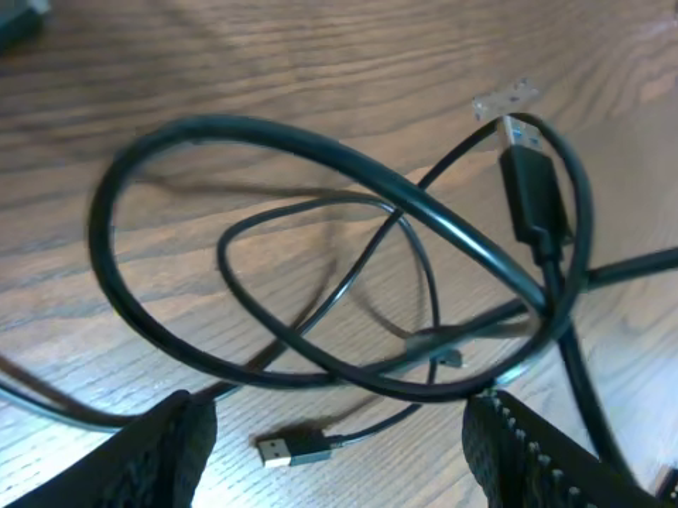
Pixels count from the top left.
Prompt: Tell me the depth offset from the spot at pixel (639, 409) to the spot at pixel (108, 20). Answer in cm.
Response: -26.7cm

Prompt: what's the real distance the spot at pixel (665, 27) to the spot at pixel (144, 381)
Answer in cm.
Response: 62.2cm

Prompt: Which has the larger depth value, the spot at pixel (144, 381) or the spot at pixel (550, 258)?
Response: the spot at pixel (144, 381)

